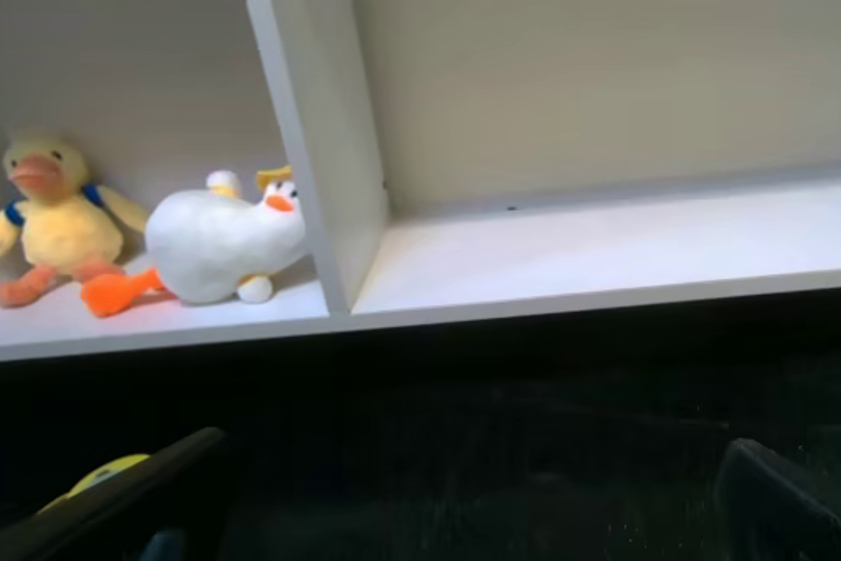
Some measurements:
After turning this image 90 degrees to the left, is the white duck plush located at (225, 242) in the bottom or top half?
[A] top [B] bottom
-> B
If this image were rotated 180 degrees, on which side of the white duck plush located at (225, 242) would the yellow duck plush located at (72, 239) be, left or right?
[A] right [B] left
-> A
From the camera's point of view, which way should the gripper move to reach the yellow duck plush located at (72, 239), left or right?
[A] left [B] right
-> A
